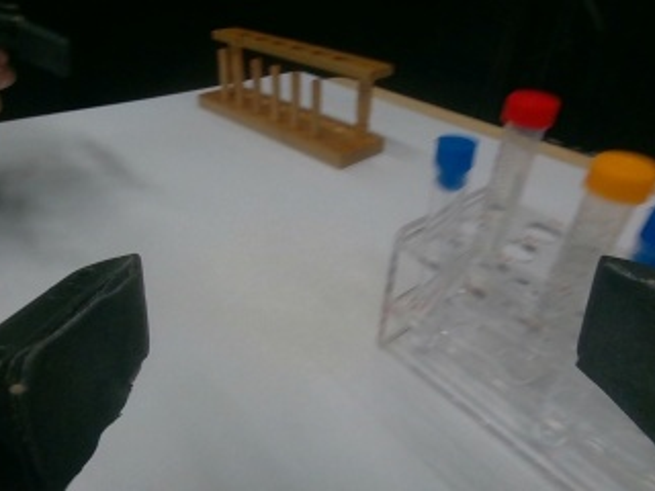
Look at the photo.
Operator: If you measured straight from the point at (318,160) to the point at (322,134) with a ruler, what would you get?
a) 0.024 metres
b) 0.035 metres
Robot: b) 0.035 metres
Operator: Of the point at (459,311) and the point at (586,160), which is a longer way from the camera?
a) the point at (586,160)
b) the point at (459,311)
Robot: a) the point at (586,160)
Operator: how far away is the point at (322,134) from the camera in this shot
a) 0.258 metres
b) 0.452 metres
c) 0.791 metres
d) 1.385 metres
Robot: b) 0.452 metres
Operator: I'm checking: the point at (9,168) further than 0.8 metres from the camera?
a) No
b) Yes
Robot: a) No
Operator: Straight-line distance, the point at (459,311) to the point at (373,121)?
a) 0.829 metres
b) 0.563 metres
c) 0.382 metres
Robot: c) 0.382 metres
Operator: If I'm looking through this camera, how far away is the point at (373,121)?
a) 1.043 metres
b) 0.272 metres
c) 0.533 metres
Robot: c) 0.533 metres
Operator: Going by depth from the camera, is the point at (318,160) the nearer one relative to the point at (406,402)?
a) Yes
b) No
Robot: b) No
